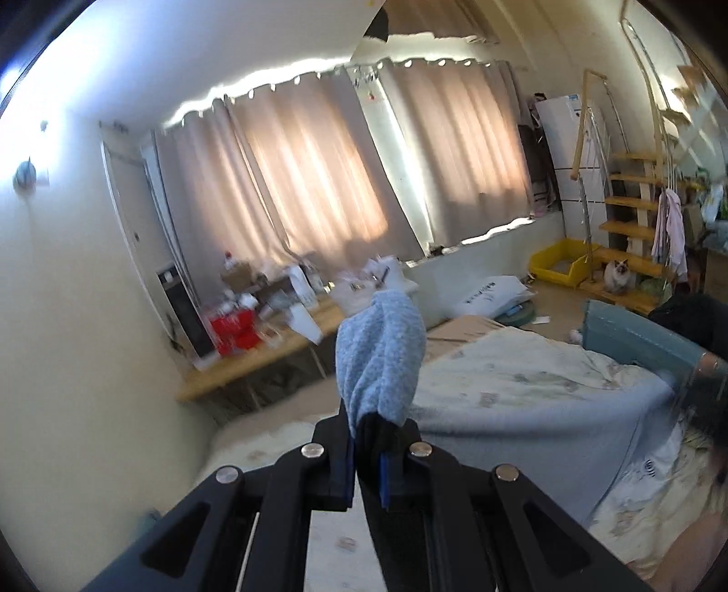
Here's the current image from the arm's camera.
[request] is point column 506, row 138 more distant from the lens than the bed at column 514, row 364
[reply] Yes
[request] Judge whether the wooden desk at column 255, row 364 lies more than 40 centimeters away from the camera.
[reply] Yes
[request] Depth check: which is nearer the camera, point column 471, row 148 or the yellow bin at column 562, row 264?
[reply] Point column 471, row 148
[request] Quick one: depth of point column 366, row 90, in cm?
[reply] 146.3 centimeters
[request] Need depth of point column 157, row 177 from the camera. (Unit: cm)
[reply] 129.2 centimeters
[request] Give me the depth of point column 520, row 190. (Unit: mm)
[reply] 1965 millimeters
